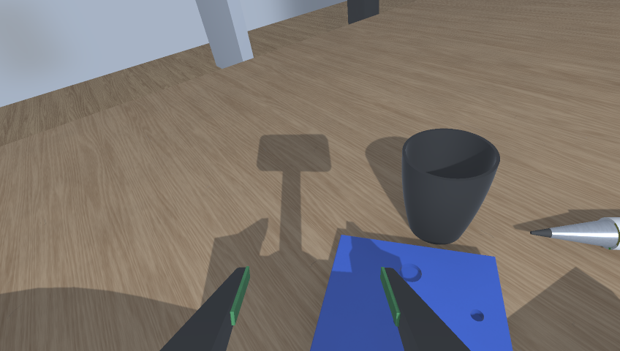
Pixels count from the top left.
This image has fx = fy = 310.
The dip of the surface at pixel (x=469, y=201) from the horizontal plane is 86 deg.
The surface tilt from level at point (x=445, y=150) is 86 deg.
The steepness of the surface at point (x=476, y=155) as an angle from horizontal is 87 deg.
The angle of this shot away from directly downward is 51 deg.
